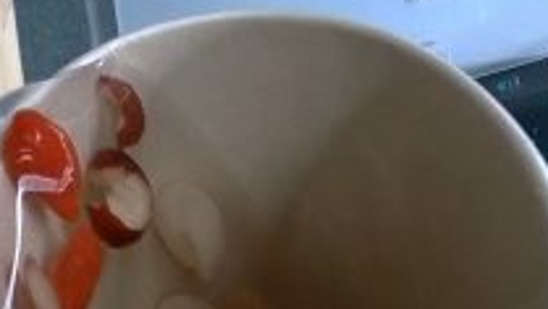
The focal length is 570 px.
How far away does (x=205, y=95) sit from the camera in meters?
0.103

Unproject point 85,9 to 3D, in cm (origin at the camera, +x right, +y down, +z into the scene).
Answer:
(-57.5, -44.1, 171.4)

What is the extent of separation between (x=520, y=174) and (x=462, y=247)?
0.052 ft

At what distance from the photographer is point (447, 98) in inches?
3.63

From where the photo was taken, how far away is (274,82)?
0.343 feet

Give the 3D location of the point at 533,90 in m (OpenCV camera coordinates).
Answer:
(0.705, -0.170, 1.712)

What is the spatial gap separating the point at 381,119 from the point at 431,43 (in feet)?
4.549

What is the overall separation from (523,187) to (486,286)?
0.016m

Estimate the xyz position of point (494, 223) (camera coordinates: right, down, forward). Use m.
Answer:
(0.031, 0.010, 0.087)

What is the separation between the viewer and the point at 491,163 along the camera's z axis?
8.8cm

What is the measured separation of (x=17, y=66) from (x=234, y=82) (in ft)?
1.520

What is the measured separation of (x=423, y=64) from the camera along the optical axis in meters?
0.093

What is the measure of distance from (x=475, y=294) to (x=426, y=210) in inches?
0.63

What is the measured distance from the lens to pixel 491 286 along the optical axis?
0.086 metres

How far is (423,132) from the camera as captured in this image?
0.316 feet

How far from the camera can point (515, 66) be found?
1.732 meters

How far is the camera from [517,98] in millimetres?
1721
